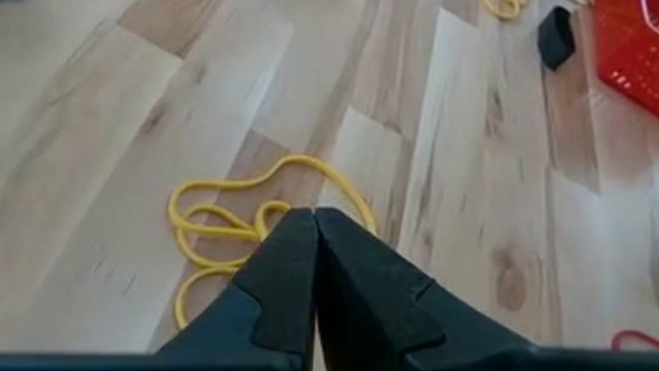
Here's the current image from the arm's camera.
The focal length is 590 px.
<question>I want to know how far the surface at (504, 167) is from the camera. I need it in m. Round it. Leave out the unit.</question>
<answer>0.36</answer>
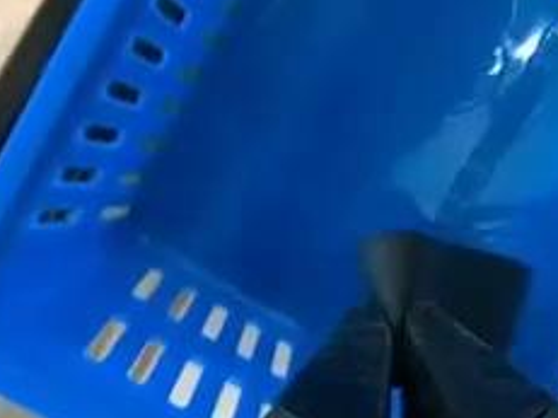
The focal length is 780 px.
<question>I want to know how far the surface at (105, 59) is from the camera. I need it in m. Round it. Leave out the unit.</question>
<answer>0.11</answer>
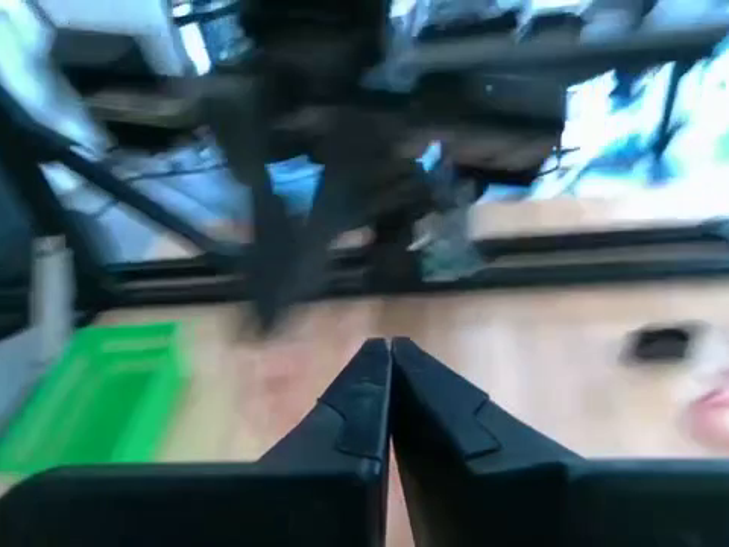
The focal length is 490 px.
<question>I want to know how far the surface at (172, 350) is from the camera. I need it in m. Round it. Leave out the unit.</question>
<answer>0.43</answer>
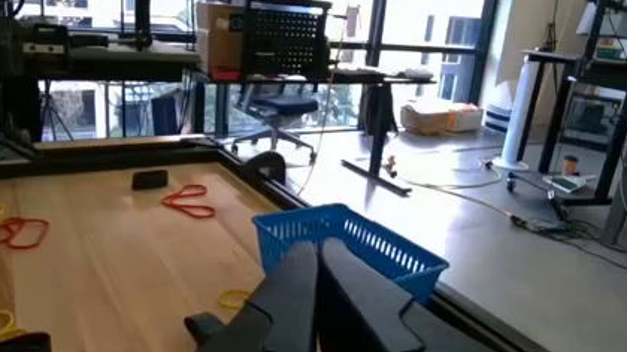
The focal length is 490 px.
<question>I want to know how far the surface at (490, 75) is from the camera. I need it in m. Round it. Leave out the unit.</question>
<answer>4.68</answer>
